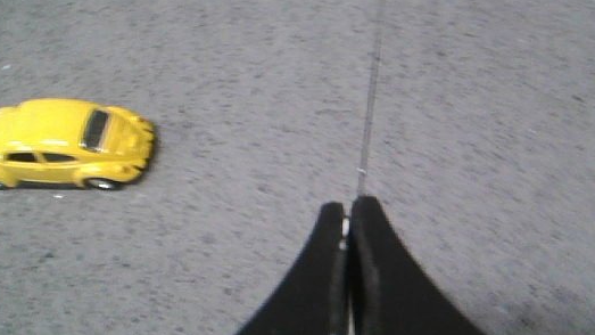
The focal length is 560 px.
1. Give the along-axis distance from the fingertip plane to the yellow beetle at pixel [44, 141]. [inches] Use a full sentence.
In the pointing direction, the distance still to close between the jaws and the yellow beetle at pixel [44, 141] is 7.1 in.
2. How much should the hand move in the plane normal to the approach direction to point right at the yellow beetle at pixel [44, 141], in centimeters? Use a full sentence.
The sideways and vertical offset from the gripper's axis to the yellow beetle at pixel [44, 141] is 16.8 cm left and 6.4 cm down.
